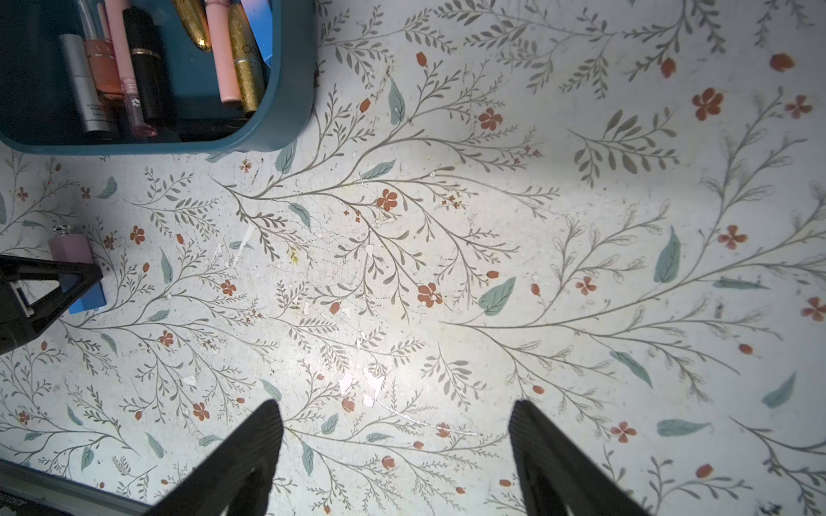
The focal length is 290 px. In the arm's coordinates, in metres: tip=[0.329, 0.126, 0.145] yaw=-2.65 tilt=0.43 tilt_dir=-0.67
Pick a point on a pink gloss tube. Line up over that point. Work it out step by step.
Pink gloss tube: pixel (225, 52)
Going straight down, the gripper lands at: (433, 310)
Offset right in the image ~ -0.153 m
Offset up in the image ~ 0.177 m
Image right, in the arm's axes = (cos(yaw), sin(yaw)) = (cos(-2.65), sin(-2.65)) = (-0.882, -0.472)
Image up, in the arm's axes = (-sin(yaw), cos(yaw)) = (0.472, -0.882)
Move = offset right * image right + offset up * image up = -0.153 * (-0.882, -0.472) + 0.177 * (0.472, -0.882) = (0.218, -0.084) m
Goal = tip + move = (0.329, 0.126) + (0.218, -0.084) = (0.547, 0.042) m
Length of the move = sqrt(0.218**2 + (-0.084)**2) = 0.234 m
Already lined up (within 0.02 m)? 0.234 >= 0.02, so no
